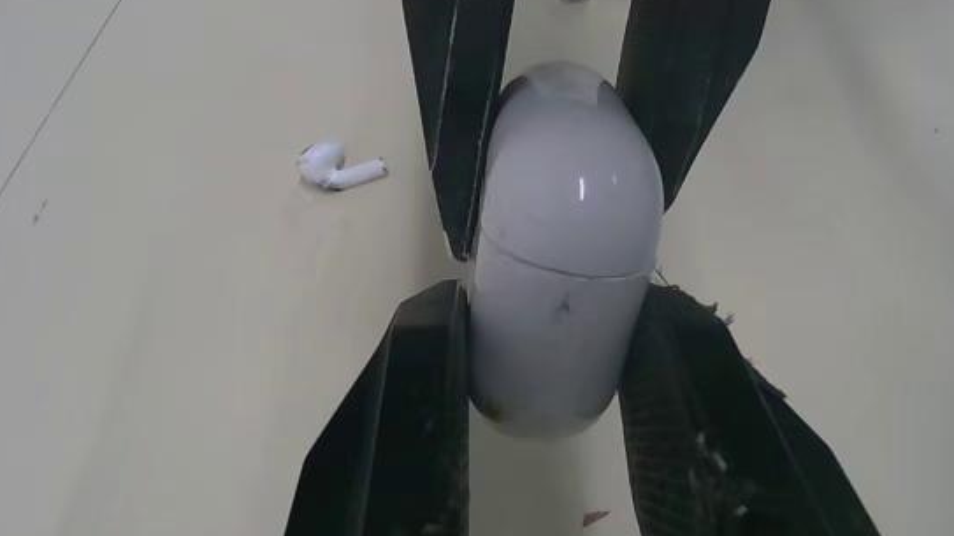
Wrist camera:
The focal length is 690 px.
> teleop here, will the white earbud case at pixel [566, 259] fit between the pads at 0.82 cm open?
no
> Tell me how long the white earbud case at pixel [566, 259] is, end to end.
It's about 49 mm long.
